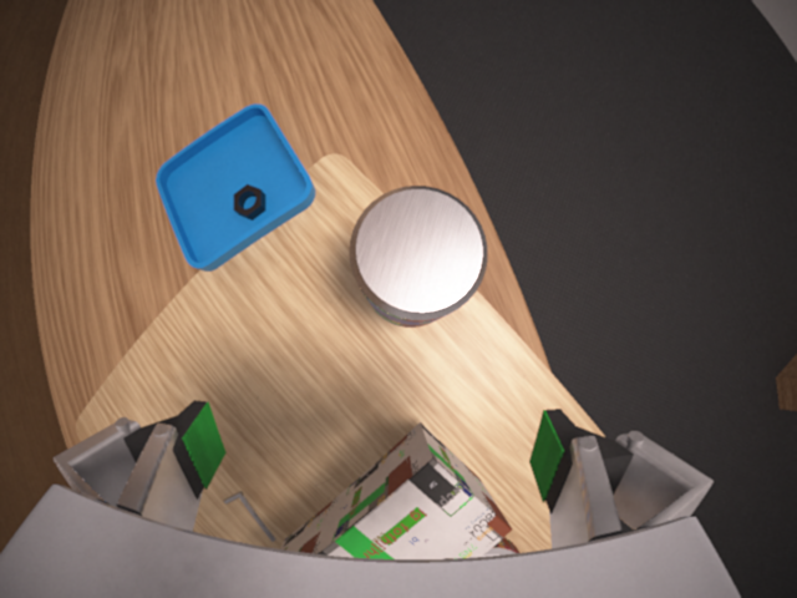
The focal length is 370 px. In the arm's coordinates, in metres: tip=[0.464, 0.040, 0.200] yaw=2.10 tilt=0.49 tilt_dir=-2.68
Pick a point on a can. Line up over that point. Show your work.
Can: pixel (417, 254)
Going straight down, the gripper lands at: (385, 377)
Error right in the image ≈ 0.018 m
Error up in the image ≈ 0.073 m
Image right, in the arm's axes = (cos(yaw), sin(yaw)) = (cos(2.10), sin(2.10)) = (-0.505, 0.863)
Image up, in the arm's axes = (-sin(yaw), cos(yaw)) = (-0.863, -0.505)
Move = error right · image right + error up · image up = 0.018 · (-0.505, 0.863) + 0.073 · (-0.863, -0.505) = (-0.072, -0.021) m
New position = tip + move = (0.464, 0.040) + (-0.072, -0.021) = (0.392, 0.019) m
Distance to move = √((-0.072)² + (-0.021)²) = 0.075 m
Lined up to begin with (within 0.02 m)? 0.075 ≥ 0.02, so no
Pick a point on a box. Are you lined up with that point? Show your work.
Box: pixel (407, 508)
Going straight down, the gripper lands at: (385, 377)
Error right in the image ≈ 0.015 m
Error up in the image ≈ -0.068 m
Image right, in the arm's axes = (cos(yaw), sin(yaw)) = (cos(2.10), sin(2.10)) = (-0.505, 0.863)
Image up, in the arm's axes = (-sin(yaw), cos(yaw)) = (-0.863, -0.505)
Move = error right · image right + error up · image up = 0.015 · (-0.505, 0.863) + (-0.068) · (-0.863, -0.505) = (0.051, 0.047) m
New position = tip + move = (0.464, 0.040) + (0.051, 0.047) = (0.515, 0.087) m
Distance to move = √(0.051² + 0.047²) = 0.069 m
Lined up (within 0.02 m)? 0.069 ≥ 0.02, so no
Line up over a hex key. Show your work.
Hex key: pixel (252, 512)
Going straight down, the gripper lands at: (385, 377)
Error right in the image ≈ -0.116 m
Error up in the image ≈ -0.125 m
Image right, in the arm's axes = (cos(yaw), sin(yaw)) = (cos(2.10), sin(2.10)) = (-0.505, 0.863)
Image up, in the arm's axes = (-sin(yaw), cos(yaw)) = (-0.863, -0.505)
Move = error right · image right + error up · image up = -0.116 · (-0.505, 0.863) + (-0.125) · (-0.863, -0.505) = (0.166, -0.037) m
New position = tip + move = (0.464, 0.040) + (0.166, -0.037) = (0.630, 0.003) m
Distance to move = √(0.166² + (-0.037)²) = 0.170 m
Lined up to begin with (within 0.02 m)? 0.170 ≥ 0.02, so no
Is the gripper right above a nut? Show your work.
Nut: pixel (247, 194)
Going straight down, the gripper lands at: (385, 377)
Error right in the image ≈ -0.122 m
Error up in the image ≈ 0.151 m
Image right, in the arm's axes = (cos(yaw), sin(yaw)) = (cos(2.10), sin(2.10)) = (-0.505, 0.863)
Image up, in the arm's axes = (-sin(yaw), cos(yaw)) = (-0.863, -0.505)
Move = error right · image right + error up · image up = -0.122 · (-0.505, 0.863) + 0.151 · (-0.863, -0.505) = (-0.069, -0.182) m
New position = tip + move = (0.464, 0.040) + (-0.069, -0.182) = (0.395, -0.142) m
Distance to move = √((-0.069)² + (-0.182)²) = 0.195 m
Lined up (within 0.02 m)? 0.195 ≥ 0.02, so no
